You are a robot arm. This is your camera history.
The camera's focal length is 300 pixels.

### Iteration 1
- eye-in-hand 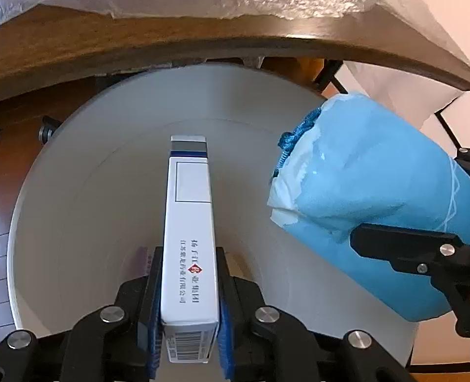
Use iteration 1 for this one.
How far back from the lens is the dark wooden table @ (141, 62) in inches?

approx. 4 inches

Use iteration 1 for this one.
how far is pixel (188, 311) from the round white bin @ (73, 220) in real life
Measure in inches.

approx. 4 inches


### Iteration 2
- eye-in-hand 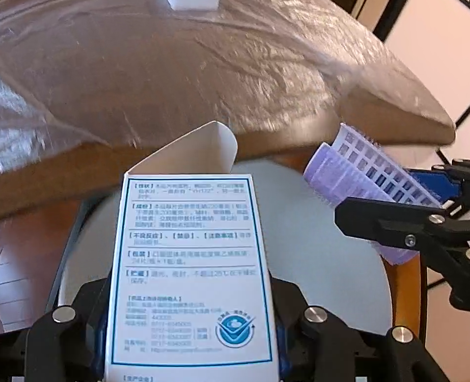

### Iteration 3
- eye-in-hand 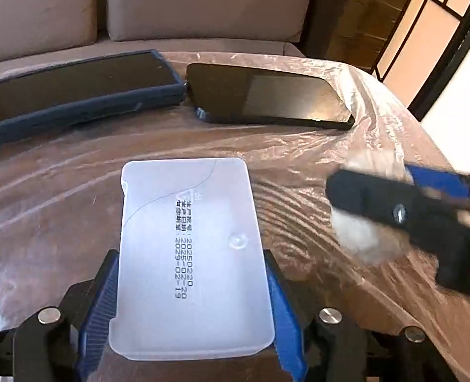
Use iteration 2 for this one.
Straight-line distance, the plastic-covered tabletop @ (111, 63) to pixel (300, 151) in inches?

approx. 6 inches

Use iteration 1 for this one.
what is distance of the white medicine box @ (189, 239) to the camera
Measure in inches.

approx. 4 inches

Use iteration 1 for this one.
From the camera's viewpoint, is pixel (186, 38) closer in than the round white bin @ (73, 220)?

yes

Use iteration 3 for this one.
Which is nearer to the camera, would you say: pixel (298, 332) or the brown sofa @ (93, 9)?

pixel (298, 332)

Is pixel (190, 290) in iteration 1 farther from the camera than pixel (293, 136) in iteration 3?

no

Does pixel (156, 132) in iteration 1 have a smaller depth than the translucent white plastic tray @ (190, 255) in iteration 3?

no

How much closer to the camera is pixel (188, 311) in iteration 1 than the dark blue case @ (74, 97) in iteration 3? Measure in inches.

3 inches

